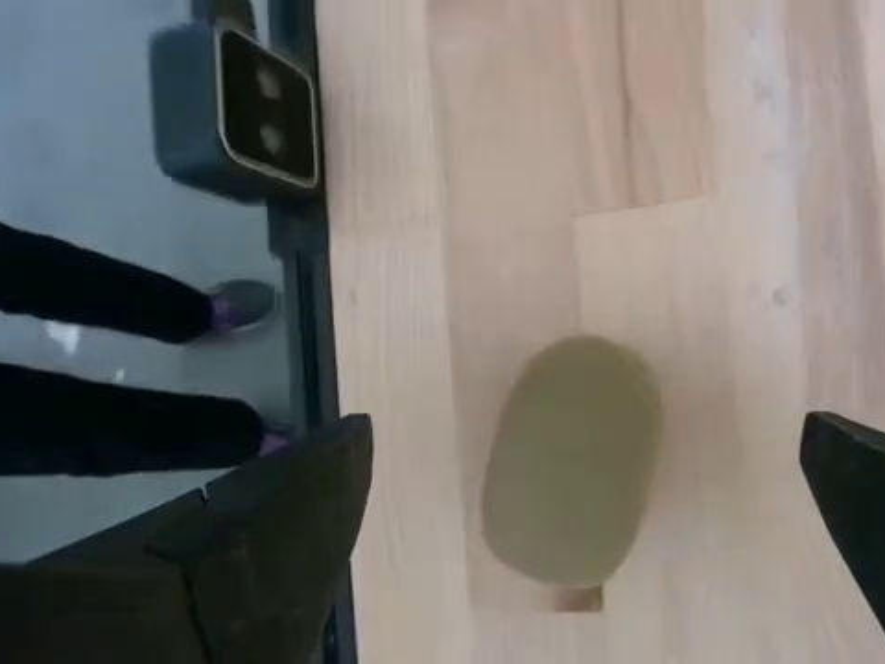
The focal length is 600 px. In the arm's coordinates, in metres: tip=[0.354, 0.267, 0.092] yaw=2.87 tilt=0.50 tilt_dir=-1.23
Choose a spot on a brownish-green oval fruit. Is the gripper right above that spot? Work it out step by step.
Brownish-green oval fruit: at (572, 462)
Going straight down, the gripper lands at: (624, 414)
Error right in the image: about -0.013 m
Error up in the image: about -0.013 m
Image right, in the arm's axes = (cos(yaw), sin(yaw)) = (cos(2.87), sin(2.87)) = (-0.963, 0.268)
Image up, in the arm's axes = (-sin(yaw), cos(yaw)) = (-0.268, -0.963)
Move = error right * image right + error up * image up = -0.013 * (-0.963, 0.268) + (-0.013) * (-0.268, -0.963) = (0.016, 0.009) m
Goal = tip + move = (0.354, 0.267) + (0.016, 0.009) = (0.370, 0.276) m
Distance to move = sqrt(0.016^2 + 0.009^2) = 0.018 m
Lined up (within 0.02 m)? 0.018 < 0.02, so yes
